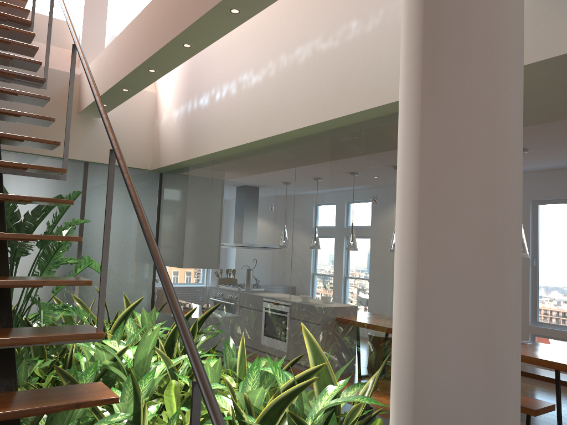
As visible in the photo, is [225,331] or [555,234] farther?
[555,234]

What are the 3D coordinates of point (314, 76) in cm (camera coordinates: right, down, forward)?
(19, -83, 300)

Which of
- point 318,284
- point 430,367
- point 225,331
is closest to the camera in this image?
point 430,367

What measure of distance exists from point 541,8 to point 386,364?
177 centimetres

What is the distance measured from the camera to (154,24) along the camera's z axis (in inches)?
124

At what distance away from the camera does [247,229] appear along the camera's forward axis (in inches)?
148

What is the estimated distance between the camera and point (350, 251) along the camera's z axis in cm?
284

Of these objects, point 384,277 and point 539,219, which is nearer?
point 384,277

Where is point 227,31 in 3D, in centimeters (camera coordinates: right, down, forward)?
(-31, -101, 275)

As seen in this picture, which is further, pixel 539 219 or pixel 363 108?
pixel 539 219

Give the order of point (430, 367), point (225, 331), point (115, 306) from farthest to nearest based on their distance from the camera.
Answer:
1. point (115, 306)
2. point (225, 331)
3. point (430, 367)

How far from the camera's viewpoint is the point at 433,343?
47.2 inches

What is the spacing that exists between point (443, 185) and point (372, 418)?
148 centimetres

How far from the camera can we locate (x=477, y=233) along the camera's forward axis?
119cm

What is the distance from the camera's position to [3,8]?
12.8ft

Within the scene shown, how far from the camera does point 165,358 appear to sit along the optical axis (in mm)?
2823

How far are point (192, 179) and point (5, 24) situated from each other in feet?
6.27

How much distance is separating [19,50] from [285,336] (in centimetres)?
273

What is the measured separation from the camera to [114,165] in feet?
6.04

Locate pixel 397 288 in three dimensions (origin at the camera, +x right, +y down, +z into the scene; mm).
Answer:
(307, 205, 1319)

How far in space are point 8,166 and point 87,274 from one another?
2726 mm

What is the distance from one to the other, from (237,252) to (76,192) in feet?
4.15

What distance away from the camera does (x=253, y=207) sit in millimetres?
3714
